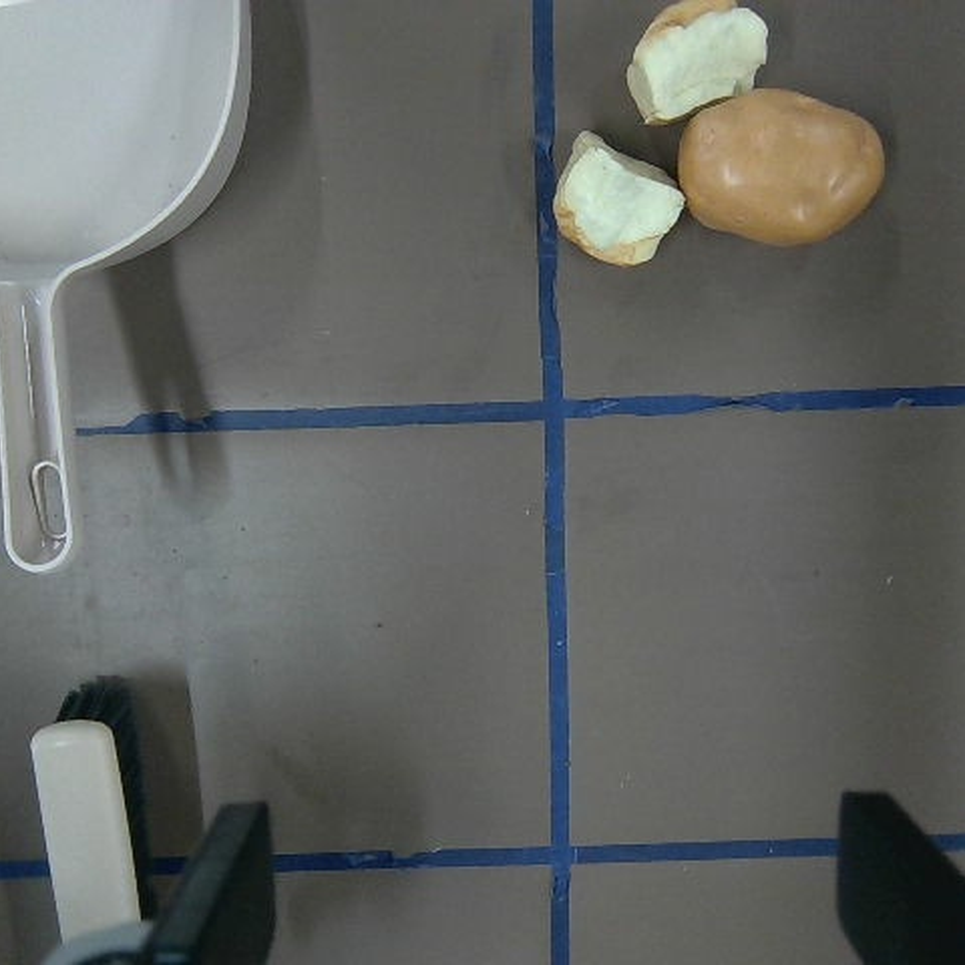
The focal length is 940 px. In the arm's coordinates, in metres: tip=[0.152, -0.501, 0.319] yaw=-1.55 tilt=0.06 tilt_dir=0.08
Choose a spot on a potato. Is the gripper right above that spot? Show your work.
Potato: pixel (781, 165)
Spot straight below the gripper: (506, 563)
Gap right in the image ≈ 0.128 m
Gap up in the image ≈ 0.184 m
Image right, in the arm's axes = (cos(yaw), sin(yaw)) = (cos(-1.55), sin(-1.55)) = (0.021, -1.000)
Image up, in the arm's axes = (-sin(yaw), cos(yaw)) = (1.000, 0.021)
Move = gap right × image right + gap up × image up = 0.128 × (0.021, -1.000) + 0.184 × (1.000, 0.021) = (0.187, -0.124) m
Target = tip + move = (0.152, -0.501) + (0.187, -0.124) = (0.339, -0.625) m
Length of the move = √(0.187² + (-0.124)²) = 0.224 m
Lined up (within 0.02 m)? 0.224 ≥ 0.02, so no
